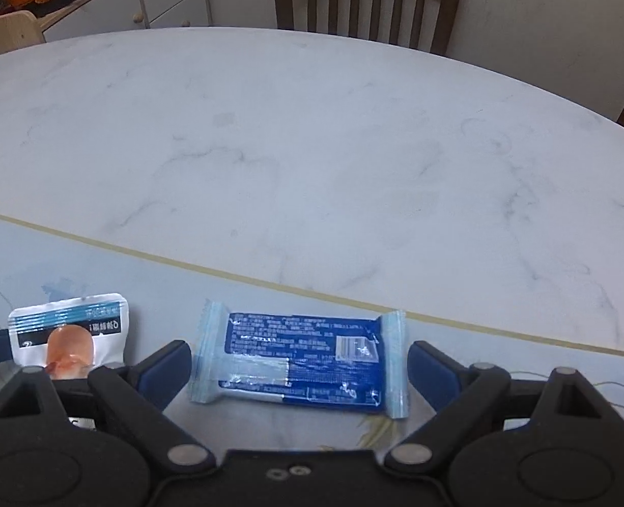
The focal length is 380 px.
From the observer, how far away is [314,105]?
11.10 inches

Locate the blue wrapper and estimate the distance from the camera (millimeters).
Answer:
(304, 358), 159 millimeters

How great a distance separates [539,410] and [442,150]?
0.741 ft

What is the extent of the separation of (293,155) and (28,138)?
0.260m

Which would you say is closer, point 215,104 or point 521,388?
point 521,388

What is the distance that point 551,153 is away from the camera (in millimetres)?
265

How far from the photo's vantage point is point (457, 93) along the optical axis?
0.301 m

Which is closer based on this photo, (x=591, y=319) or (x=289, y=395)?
(x=289, y=395)

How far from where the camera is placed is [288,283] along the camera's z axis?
0.641 feet

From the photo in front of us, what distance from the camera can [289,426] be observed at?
0.506 ft

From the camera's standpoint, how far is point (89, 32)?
1.693ft

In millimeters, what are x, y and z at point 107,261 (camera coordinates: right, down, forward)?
(-120, 5, 200)

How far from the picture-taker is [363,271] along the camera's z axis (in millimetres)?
200

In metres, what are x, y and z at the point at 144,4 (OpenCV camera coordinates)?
(-0.360, -0.545, 0.637)

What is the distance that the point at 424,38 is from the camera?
0.822 metres

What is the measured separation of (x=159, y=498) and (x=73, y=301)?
158 mm

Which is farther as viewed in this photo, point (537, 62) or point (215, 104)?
point (537, 62)

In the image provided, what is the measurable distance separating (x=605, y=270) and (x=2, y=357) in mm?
369
